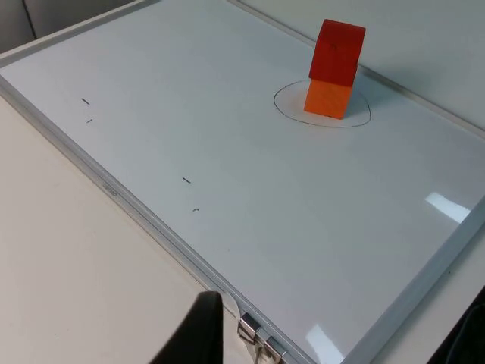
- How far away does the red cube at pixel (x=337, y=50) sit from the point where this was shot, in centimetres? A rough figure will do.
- It's 52 cm away.
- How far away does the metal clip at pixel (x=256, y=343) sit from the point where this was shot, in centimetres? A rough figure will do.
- It's 40 cm away.
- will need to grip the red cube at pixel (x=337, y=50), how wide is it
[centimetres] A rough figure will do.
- I'd say 5 cm.
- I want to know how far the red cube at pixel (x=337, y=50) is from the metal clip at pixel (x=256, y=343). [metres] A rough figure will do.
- I get 0.32 m.
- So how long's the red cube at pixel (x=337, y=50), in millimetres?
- 67 mm end to end.
